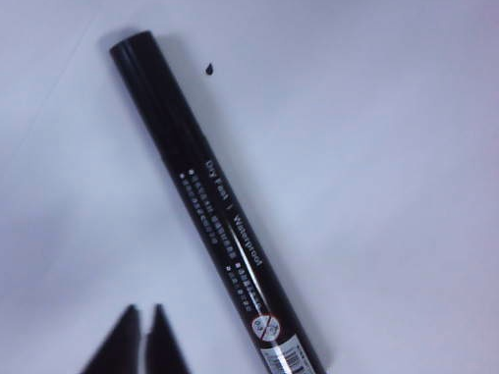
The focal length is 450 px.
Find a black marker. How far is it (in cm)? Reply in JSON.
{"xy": [259, 299], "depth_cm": 14.3}
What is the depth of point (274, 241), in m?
0.16
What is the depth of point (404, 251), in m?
0.16
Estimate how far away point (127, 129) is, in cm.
15.3
